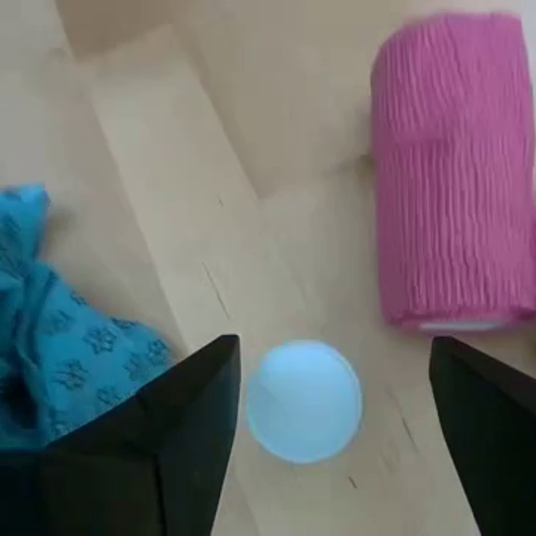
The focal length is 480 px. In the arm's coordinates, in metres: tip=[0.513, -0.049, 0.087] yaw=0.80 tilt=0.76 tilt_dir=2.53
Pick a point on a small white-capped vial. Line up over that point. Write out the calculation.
Small white-capped vial: pixel (305, 401)
Spot straight below the gripper: (331, 355)
Offset right in the picture ≈ -0.006 m
Offset up in the picture ≈ -0.010 m
Picture right, in the arm's axes = (cos(yaw), sin(yaw)) = (cos(0.80), sin(0.80)) = (0.697, 0.717)
Picture up, in the arm's axes = (-sin(yaw), cos(yaw)) = (-0.717, 0.697)
Move = offset right × picture right + offset up × picture up = -0.006 × (0.697, 0.717) + (-0.010) × (-0.717, 0.697) = (0.003, -0.011) m
Target = tip + move = (0.513, -0.049) + (0.003, -0.011) = (0.516, -0.060) m
Length of the move = √(0.003² + (-0.011)²) = 0.011 m
Lined up already (within 0.02 m)? 0.011 < 0.02, so yes
